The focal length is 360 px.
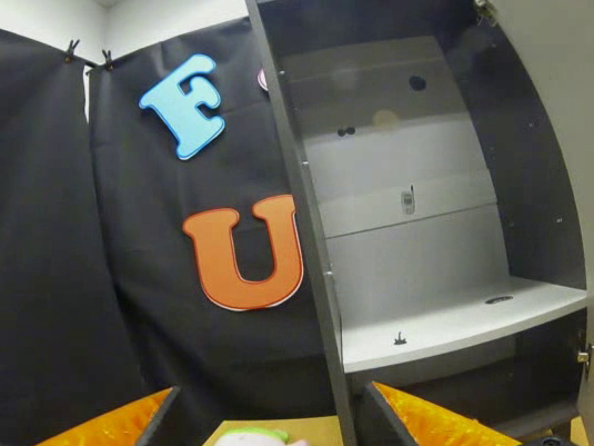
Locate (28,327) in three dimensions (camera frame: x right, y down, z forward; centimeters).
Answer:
(-63.0, 27.5, 62.5)

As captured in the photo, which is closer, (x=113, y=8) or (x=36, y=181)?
(x=36, y=181)

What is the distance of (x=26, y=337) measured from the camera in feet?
2.004

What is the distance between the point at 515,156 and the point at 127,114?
106.5 centimetres

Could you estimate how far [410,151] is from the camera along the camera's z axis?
66.5 cm

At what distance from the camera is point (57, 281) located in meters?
0.736

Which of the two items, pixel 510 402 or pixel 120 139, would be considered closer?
pixel 510 402

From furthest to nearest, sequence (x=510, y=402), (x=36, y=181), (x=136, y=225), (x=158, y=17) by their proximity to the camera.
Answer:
(x=158, y=17), (x=136, y=225), (x=36, y=181), (x=510, y=402)

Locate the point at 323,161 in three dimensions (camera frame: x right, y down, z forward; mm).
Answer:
(53, -136, 686)

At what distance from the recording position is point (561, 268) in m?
0.437

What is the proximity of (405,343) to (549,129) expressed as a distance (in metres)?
0.391

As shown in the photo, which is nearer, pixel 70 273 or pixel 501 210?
pixel 501 210

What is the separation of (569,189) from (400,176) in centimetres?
33.3

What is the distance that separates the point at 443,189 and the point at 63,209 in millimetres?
929

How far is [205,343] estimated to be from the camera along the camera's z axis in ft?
2.794

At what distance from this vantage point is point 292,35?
0.580 meters

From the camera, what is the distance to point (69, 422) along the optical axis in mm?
613

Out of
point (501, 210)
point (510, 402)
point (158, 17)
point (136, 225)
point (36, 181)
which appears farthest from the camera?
point (158, 17)

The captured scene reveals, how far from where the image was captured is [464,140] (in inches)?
25.58

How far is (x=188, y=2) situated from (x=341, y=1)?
1.339 metres

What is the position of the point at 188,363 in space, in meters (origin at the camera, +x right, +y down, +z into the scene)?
(-0.292, 0.430, 0.860)

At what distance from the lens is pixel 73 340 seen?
2.371 feet

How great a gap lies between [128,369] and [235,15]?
1.524m
